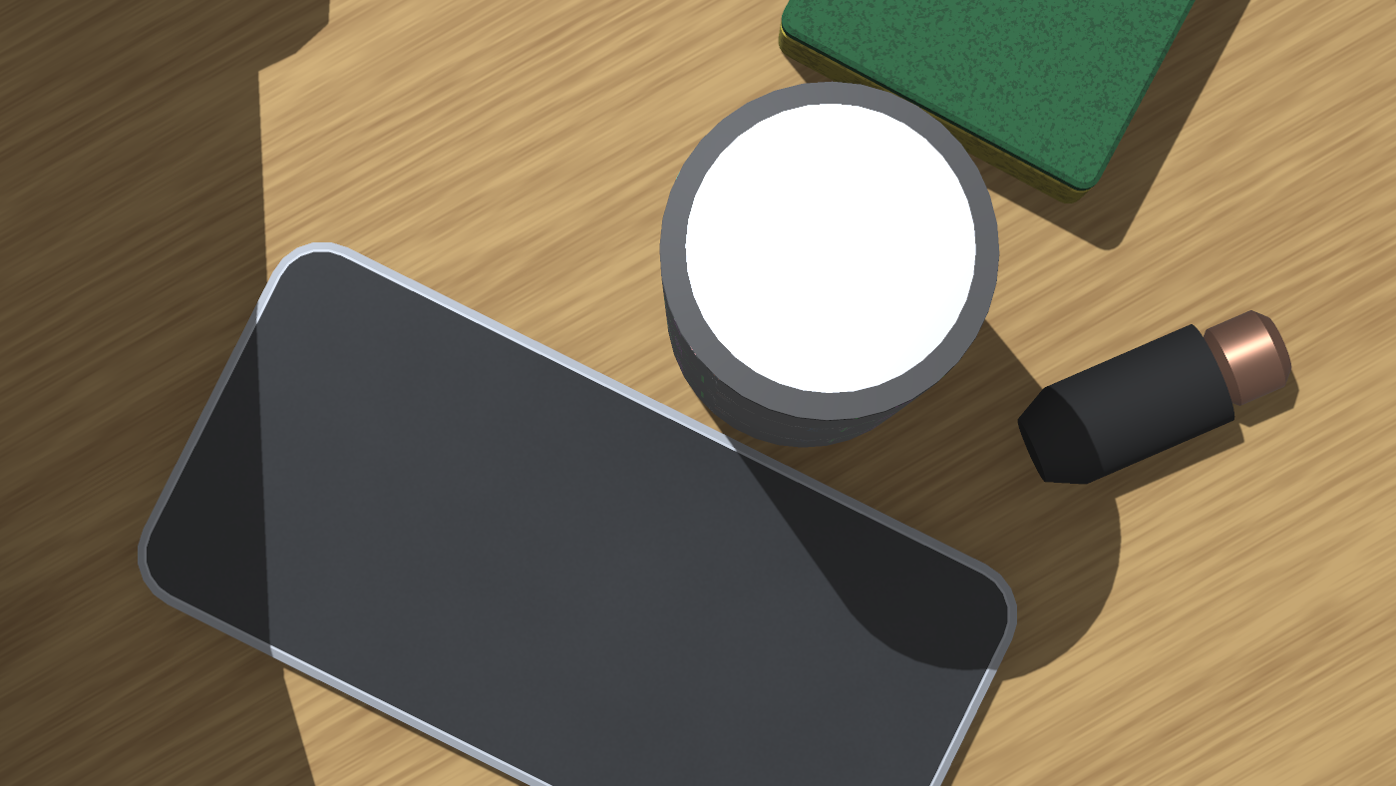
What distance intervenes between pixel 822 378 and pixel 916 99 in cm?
12.2

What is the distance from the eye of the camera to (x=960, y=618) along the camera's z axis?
643 mm

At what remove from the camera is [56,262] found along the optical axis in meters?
0.655

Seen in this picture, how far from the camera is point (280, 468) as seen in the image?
2.115ft

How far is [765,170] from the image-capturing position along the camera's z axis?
0.521 metres

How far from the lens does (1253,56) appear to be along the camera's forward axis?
657mm

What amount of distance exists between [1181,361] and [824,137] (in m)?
0.138

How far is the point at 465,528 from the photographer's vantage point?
644 mm

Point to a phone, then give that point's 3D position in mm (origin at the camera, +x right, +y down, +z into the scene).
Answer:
(555, 558), at (-27, 32, 644)

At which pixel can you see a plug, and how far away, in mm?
[1152, 398], 633 mm

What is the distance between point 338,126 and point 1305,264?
0.191m

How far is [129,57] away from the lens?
0.657m

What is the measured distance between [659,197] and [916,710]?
111mm

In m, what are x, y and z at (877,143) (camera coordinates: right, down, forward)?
(0.028, -0.039, 0.521)

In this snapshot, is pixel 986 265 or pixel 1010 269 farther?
pixel 1010 269

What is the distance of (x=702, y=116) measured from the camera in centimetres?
65.6

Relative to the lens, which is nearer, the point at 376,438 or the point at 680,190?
the point at 680,190

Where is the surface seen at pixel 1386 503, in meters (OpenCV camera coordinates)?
(0.134, 0.021, 0.653)
